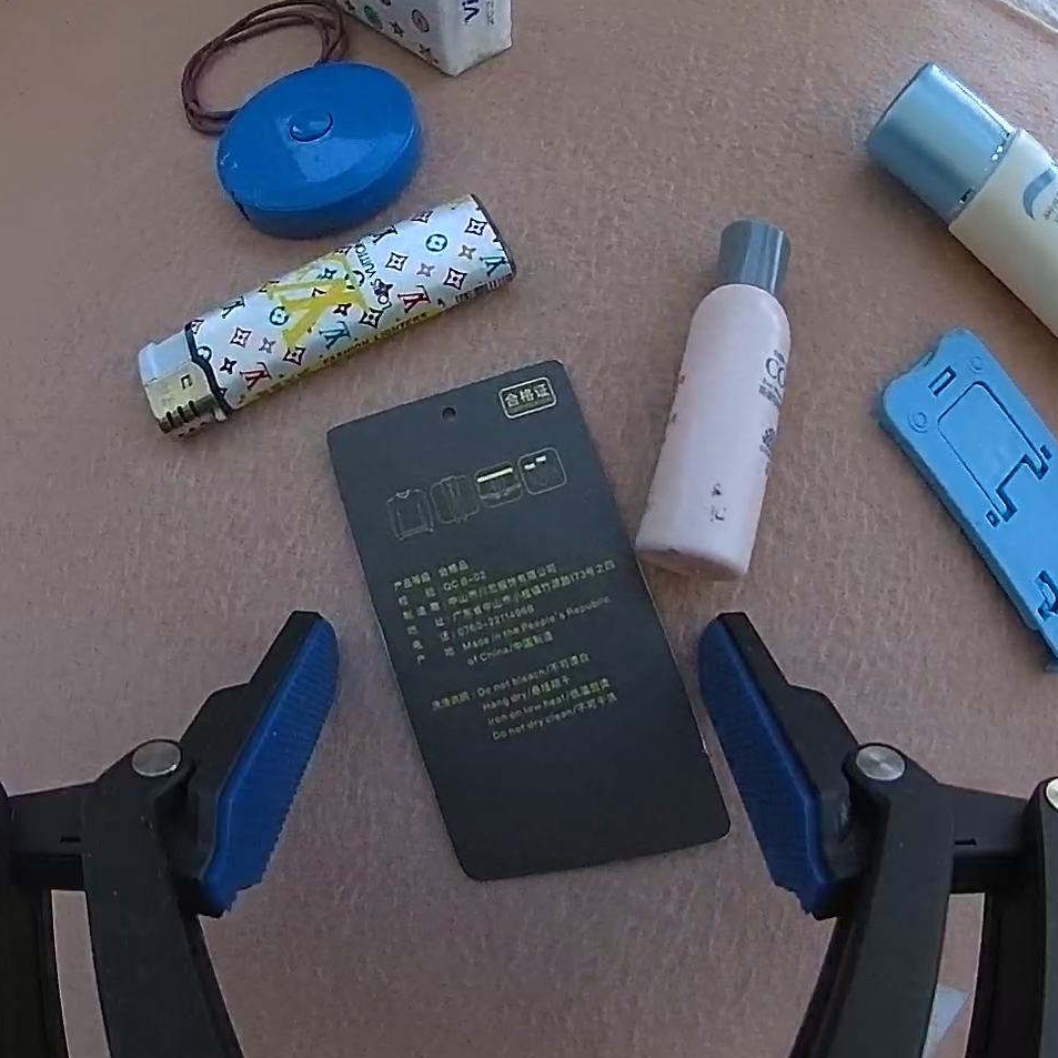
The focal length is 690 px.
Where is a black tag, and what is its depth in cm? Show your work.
Position in the image: (544, 696)
Opposite edges: (397, 676), (647, 592)
Apparent size = sqrt((647 - 397)^2 + (676 - 592)^2) = 264 px
Actual size ≈ 4.8 cm
Distance from the camera = focal length * actual size / apparent size = 690 * 4.8 / 264 = 12.5 cm
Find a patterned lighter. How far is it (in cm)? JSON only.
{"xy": [433, 260], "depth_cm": 13.3}
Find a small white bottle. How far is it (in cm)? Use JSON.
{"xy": [711, 475], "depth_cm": 11.0}
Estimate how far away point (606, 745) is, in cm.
11.5
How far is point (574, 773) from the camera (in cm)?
11.3
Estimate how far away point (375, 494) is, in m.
0.129
